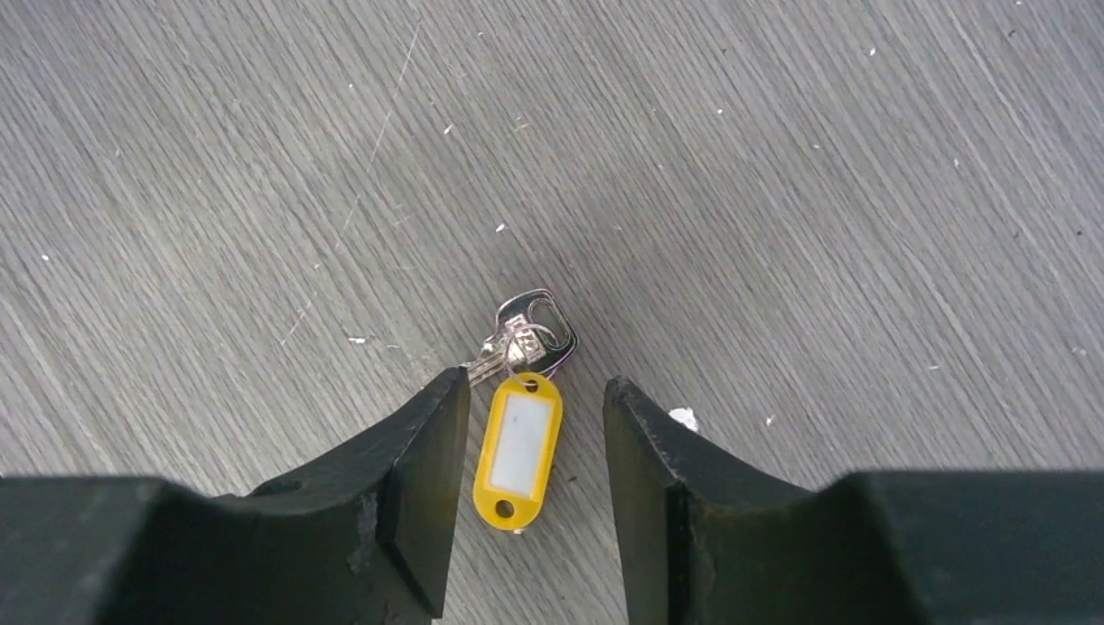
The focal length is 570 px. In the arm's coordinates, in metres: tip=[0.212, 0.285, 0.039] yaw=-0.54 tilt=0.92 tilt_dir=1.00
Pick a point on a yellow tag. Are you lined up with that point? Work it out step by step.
Yellow tag: at (526, 404)
Where the gripper would land if lowered straight down: (533, 385)
Gap right in the image ≈ -0.002 m
Gap up in the image ≈ -0.006 m
Image right, in the arm's axes = (cos(yaw), sin(yaw)) = (cos(-0.54), sin(-0.54)) = (0.858, -0.514)
Image up, in the arm's axes = (-sin(yaw), cos(yaw)) = (0.514, 0.858)
Move = gap right × image right + gap up × image up = -0.002 × (0.858, -0.514) + (-0.006) × (0.514, 0.858) = (-0.005, -0.004) m
Goal = tip + move = (0.212, 0.285) + (-0.005, -0.004) = (0.207, 0.281) m
Length of the move = √((-0.005)² + (-0.004)²) = 0.006 m
Lined up (within 0.02 m)? 0.006 < 0.02, so yes
